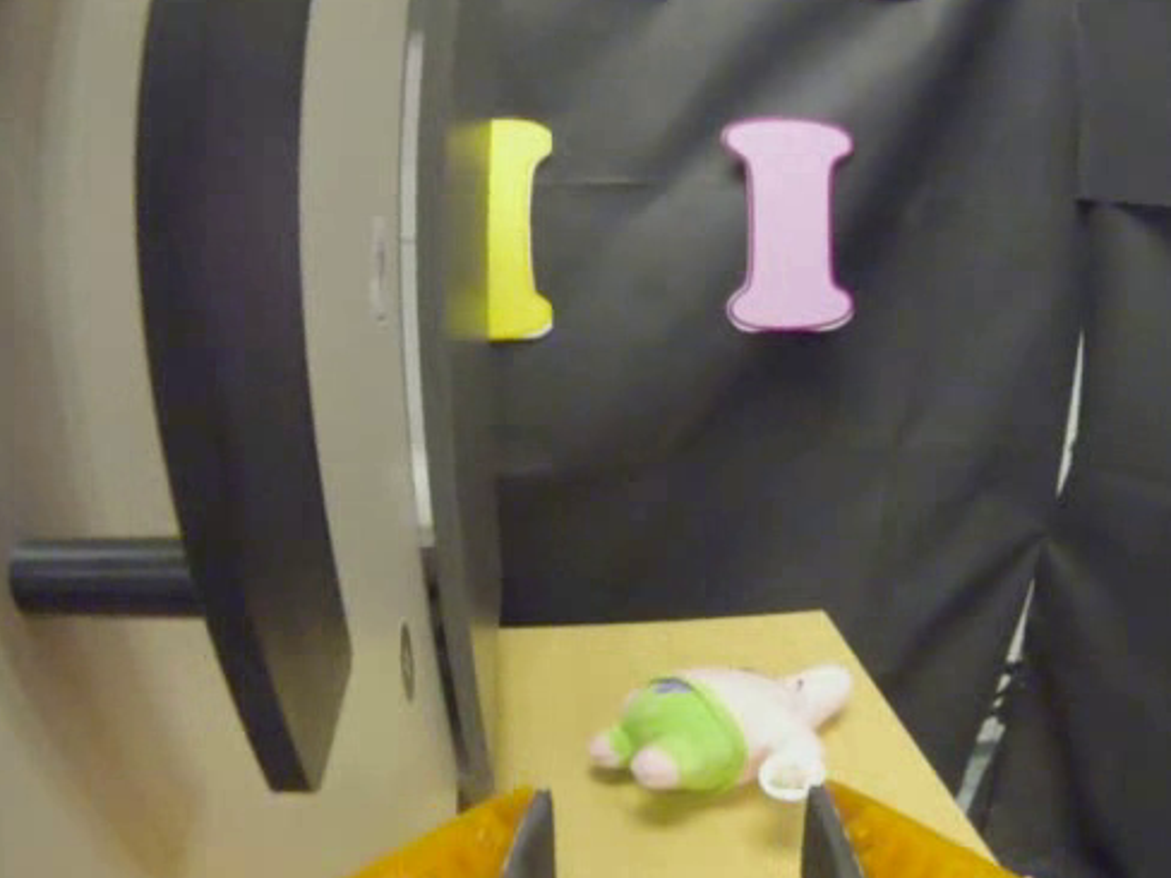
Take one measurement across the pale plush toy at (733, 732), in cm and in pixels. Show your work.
Actual span ≈ 17.8 cm
Edge pixels: (603, 732), (817, 732)
Span in the image = 817 - 603 = 214 px
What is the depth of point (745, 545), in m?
1.023
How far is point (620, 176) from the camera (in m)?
0.821
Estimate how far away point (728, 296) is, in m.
0.884
